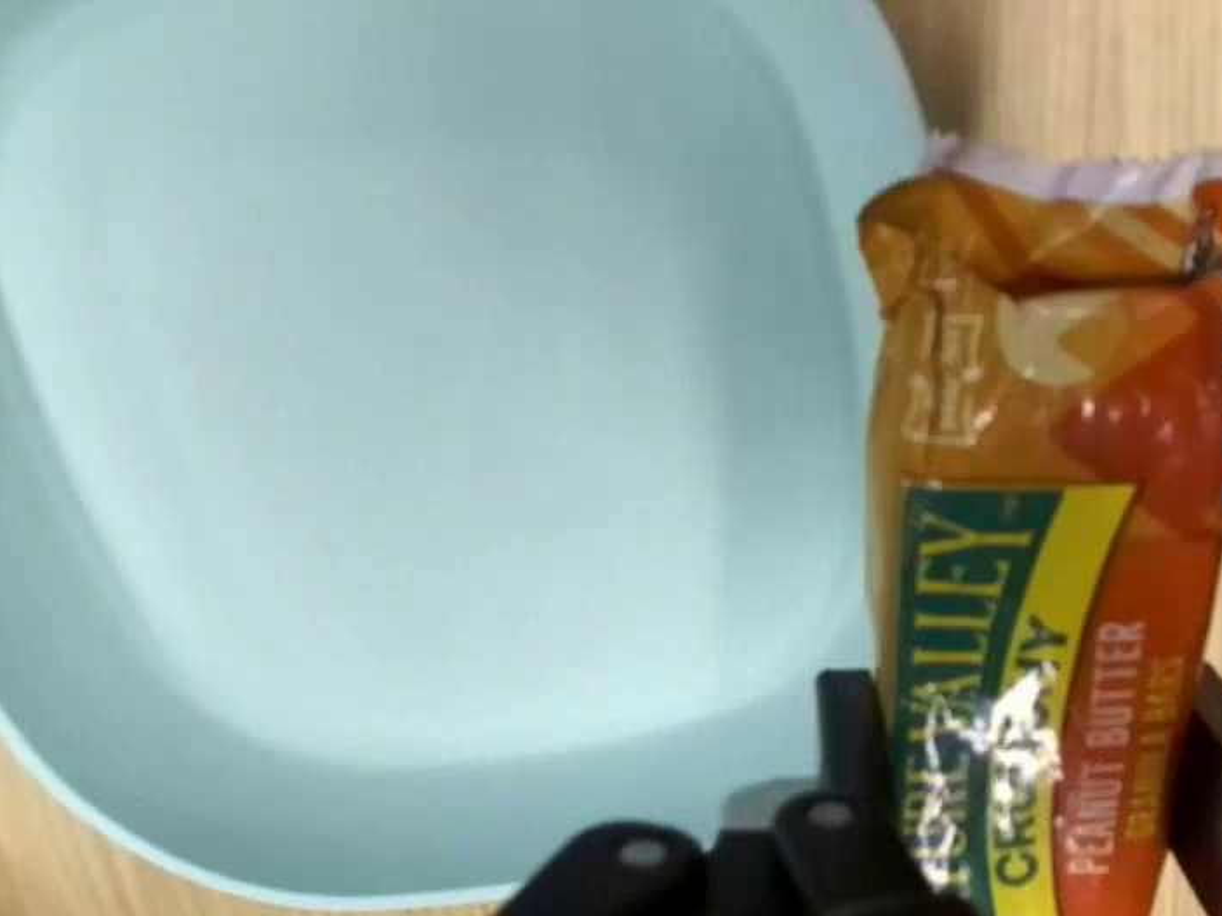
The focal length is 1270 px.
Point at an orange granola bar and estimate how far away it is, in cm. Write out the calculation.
Position in the image: (1054, 437)
Edge pixels: (870, 535), (1213, 601)
Size in pixels = sqrt((1213 - 870)^2 + (601 - 535)^2) = 349 px
True size: about 3.8 cm
Depth = focal length * true size / size in pixels = 1270 * 3.8 / 349 = 13.8 cm
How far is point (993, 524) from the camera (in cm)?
13.4
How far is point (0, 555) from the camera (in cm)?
23.2
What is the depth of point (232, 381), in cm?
23.5
